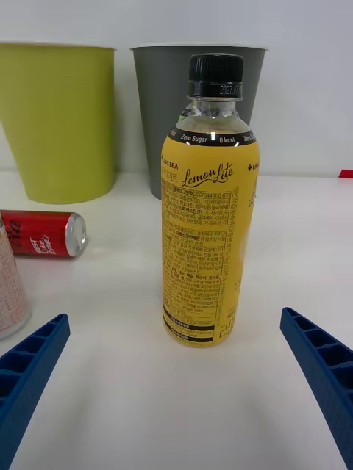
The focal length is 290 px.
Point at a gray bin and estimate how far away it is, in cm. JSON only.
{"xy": [162, 78], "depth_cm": 38.7}
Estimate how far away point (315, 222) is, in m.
0.447
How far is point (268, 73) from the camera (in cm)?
53.1
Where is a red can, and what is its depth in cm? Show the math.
Position in the image: (23, 232)
Endpoints: (42, 255), (44, 211)
Apparent size = sqrt((44 - 42)**2 + (255 - 211)**2) = 44 px
Real size ~ 5.2 cm
Depth = focal length * real size / apparent size = 290 * 5.2 / 44 = 34.3 cm
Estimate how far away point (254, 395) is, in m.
0.208
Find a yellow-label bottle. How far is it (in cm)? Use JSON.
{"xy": [209, 170], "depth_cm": 16.1}
